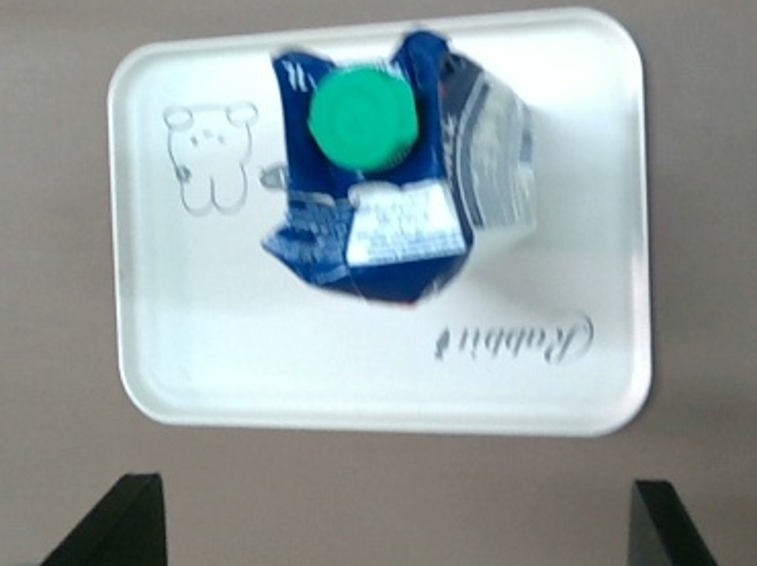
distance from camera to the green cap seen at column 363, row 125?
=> approximately 24 cm
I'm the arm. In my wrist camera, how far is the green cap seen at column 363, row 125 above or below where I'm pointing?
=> 8 cm up
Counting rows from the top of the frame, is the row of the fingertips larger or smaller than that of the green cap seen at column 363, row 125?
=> larger
